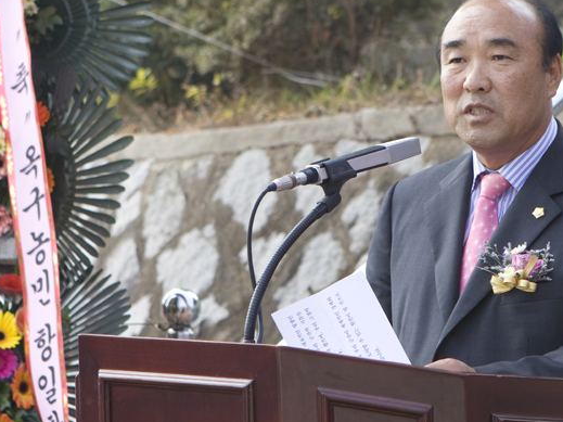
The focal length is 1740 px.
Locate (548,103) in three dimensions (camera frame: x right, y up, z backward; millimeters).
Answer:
(635, 255, -4108)

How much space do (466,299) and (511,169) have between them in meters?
0.43

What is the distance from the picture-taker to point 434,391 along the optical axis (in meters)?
2.48

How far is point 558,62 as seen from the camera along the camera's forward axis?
411cm

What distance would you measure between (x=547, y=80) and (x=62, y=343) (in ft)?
6.23

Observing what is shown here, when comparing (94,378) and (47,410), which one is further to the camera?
(47,410)

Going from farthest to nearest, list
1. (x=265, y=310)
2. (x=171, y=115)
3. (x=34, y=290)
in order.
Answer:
(x=171, y=115) → (x=265, y=310) → (x=34, y=290)

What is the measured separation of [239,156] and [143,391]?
839cm

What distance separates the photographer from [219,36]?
13067 mm

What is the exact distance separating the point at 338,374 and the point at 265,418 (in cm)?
12

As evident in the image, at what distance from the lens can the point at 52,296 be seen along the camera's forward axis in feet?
17.2

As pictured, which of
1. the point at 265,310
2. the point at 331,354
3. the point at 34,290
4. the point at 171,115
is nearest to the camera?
the point at 331,354

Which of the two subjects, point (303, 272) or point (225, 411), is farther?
point (303, 272)

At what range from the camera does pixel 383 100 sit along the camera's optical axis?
1105cm

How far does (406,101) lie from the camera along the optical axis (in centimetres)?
1088

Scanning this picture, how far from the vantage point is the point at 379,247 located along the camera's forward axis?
183 inches

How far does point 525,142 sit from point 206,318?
6.09 metres

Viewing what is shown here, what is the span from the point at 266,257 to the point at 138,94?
14.0ft

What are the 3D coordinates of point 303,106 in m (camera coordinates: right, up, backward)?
(0.15, 0.71, -11.77)

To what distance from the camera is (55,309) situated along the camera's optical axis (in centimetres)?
525

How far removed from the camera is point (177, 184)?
37.0ft

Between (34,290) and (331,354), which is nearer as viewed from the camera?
(331,354)

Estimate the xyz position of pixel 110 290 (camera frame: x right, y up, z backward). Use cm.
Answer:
(-60, -28, -612)
